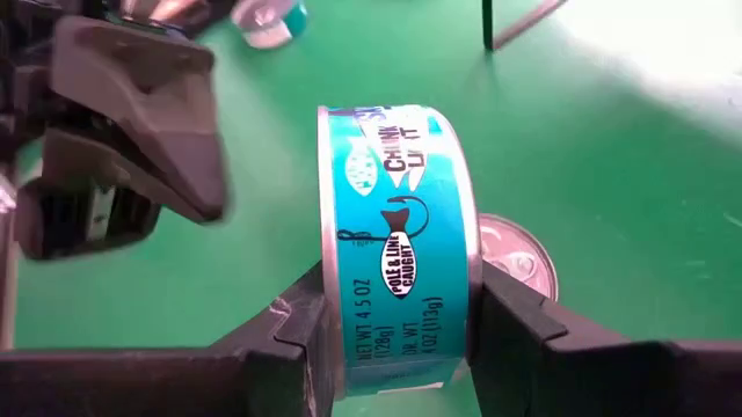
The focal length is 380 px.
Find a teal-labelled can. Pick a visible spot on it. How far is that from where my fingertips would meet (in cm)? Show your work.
Where the fingertips would meet: pixel (405, 270), depth ≈ 10.9 cm
Teal-labelled can: pixel (400, 229), depth ≈ 8.1 cm
Ahead = object depth - fingertip depth = 8.1 - 10.9 = -2.8 cm
Right of the fingertips ≈ -0.4 cm
Down from the fingertips ≈ -1.3 cm
Straight-line distance = sqrt(ahead^2 + right^2 + down^2) = sqrt((-2.8)^2 + (-0.4)^2 + (-1.3)^2) = 3.1 cm
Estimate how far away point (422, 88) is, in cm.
34.6
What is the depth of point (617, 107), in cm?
27.6
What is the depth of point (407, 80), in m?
0.36
